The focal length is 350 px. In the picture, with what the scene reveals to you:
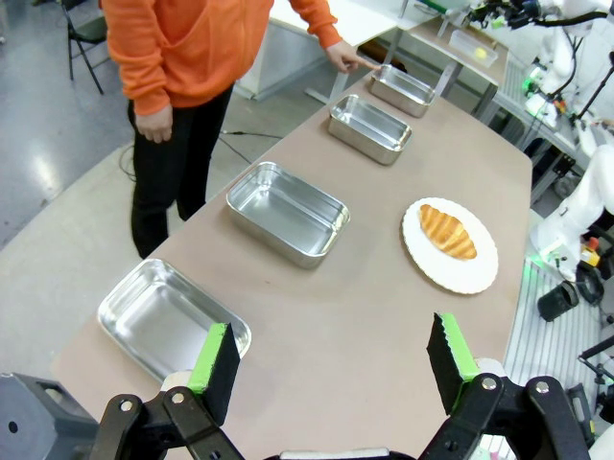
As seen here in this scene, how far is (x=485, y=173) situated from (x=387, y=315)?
54.5 cm

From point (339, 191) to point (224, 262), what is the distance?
0.267 m

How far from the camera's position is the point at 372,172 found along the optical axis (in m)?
0.719

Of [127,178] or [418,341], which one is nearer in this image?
[418,341]

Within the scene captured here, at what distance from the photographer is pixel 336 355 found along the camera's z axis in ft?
1.583

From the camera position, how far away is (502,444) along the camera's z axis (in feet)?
1.837

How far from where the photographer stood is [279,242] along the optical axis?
0.515 metres

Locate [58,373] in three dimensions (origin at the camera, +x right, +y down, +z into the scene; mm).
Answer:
(-333, 185, 354)

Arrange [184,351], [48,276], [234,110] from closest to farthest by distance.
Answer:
[184,351], [48,276], [234,110]

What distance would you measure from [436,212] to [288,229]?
0.983 ft

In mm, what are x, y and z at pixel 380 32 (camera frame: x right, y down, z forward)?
(308, -852, 1267)

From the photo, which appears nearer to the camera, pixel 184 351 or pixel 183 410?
pixel 183 410

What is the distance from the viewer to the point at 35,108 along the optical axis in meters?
1.759

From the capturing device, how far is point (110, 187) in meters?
1.592

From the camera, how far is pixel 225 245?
0.539m

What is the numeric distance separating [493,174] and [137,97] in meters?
0.895

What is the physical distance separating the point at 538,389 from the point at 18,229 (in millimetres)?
1965

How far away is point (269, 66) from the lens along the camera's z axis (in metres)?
2.028

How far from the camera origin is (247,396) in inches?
16.56

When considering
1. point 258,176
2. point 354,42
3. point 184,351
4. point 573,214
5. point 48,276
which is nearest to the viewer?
point 184,351

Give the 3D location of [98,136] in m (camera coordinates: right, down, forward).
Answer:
(-1.243, -0.589, 1.761)

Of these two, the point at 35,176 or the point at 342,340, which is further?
the point at 35,176

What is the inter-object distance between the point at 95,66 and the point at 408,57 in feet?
9.562
